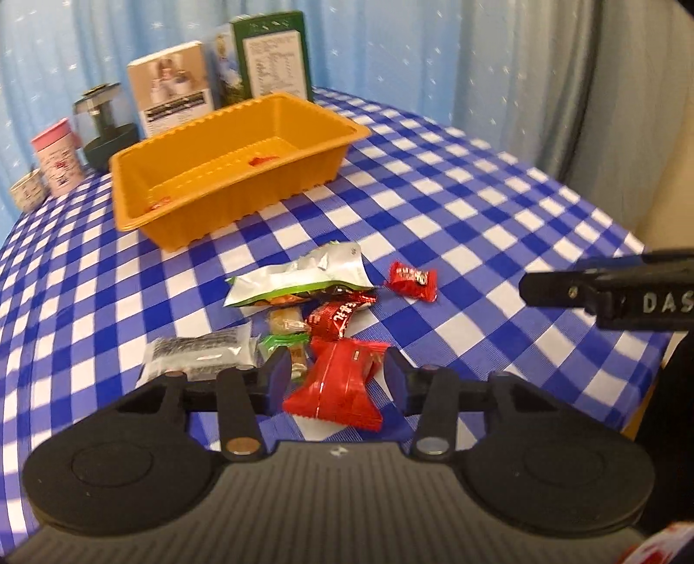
Operator: The spot at (457, 192): more than 83 centimetres from the lens or not?
Robot: No
Operator: How far is the white box at (174, 93) from me, looking through this camera (centimeters)? Round it.
Robot: ~44 centimetres
Operator: Along the viewing direction, how far away is the silver-green packet at (299, 276) (centimeters)? Round it.
Robot: ~23 centimetres
Operator: If I'm looking through this camera, how far away is the large red packet at (338, 384) (centimeters)? Round it.
Robot: ~16 centimetres
Operator: Of the two, the small red candy at (412, 280) and the dark jar at (104, 122), which is closest to the camera?
Robot: The small red candy
Operator: Estimate the distance that separates the small red candy at (412, 280) and the spot at (539, 352). (in centimeters) Round it.
Robot: ~11 centimetres
Operator: how far away is the spot at (592, 289) from the camera in this shot
(in centimeters) Round it.
Robot: ~10 centimetres
